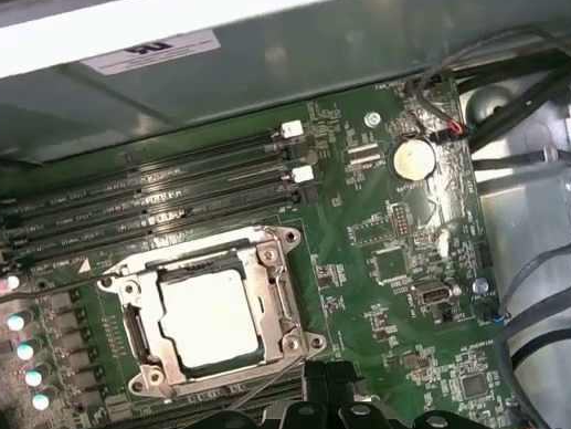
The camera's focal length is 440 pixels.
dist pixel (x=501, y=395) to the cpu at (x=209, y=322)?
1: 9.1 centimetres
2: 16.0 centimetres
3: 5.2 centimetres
2
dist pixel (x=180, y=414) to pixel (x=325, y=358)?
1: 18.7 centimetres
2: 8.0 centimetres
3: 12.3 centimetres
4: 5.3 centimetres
2
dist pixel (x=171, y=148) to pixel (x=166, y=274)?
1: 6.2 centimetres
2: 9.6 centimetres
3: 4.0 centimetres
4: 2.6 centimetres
1
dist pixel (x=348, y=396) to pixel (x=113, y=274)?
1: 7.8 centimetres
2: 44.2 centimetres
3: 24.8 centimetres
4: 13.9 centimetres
4
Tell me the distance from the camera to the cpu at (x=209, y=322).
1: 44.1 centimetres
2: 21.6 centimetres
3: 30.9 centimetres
2
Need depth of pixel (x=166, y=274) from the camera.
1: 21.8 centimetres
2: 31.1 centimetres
1
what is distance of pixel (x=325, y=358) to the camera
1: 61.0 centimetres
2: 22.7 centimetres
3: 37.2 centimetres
2
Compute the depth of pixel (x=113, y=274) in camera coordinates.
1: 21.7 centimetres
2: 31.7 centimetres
1
